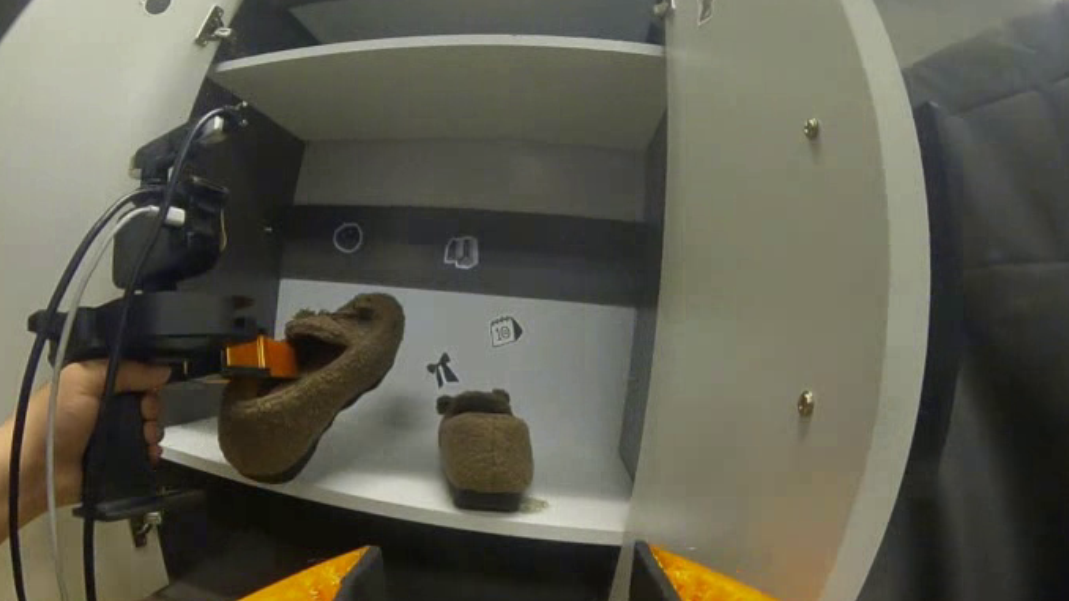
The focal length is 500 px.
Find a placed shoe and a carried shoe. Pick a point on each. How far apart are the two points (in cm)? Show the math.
Placed shoe: at (484, 450), depth ≈ 38.3 cm
Carried shoe: at (305, 388), depth ≈ 35.4 cm
Gap across the image ≈ 14.5 cm
Depth gap = 38.3 - 35.4 = 2.9 cm
Distance = √(gap across the image² + depth gap²) = √(14.5² + 2.9²) = 14.8 cm
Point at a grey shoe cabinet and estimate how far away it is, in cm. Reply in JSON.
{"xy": [446, 90], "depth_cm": 48.3}
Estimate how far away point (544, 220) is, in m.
0.63
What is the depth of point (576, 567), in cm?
60.6
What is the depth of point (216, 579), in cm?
43.9
